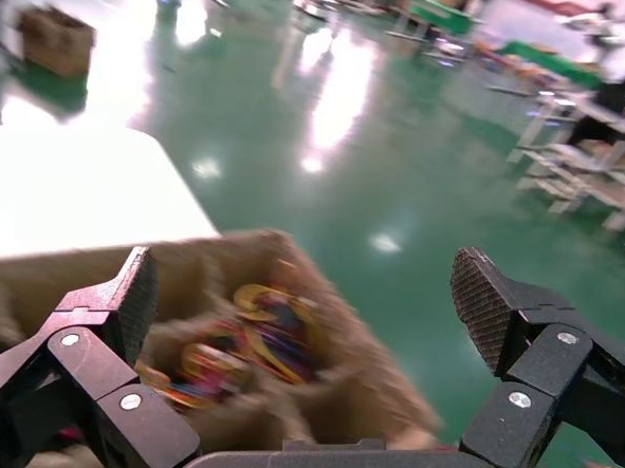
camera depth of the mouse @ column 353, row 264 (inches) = Mouse not visible
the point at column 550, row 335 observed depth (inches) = 4.1
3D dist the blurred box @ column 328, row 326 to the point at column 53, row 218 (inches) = 21.9
